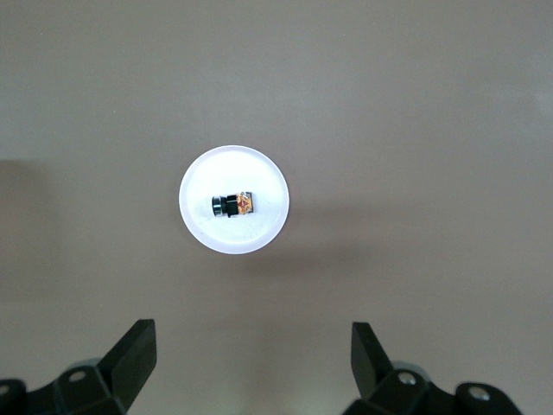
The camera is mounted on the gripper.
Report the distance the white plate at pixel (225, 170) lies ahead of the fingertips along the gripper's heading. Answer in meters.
Roughly 0.421 m.
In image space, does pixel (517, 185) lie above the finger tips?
Yes.
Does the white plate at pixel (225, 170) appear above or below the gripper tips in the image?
In the image, the white plate at pixel (225, 170) is above the gripper tips.
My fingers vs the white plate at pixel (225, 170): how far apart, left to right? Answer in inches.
Roughly 3.0 in left for the white plate at pixel (225, 170).
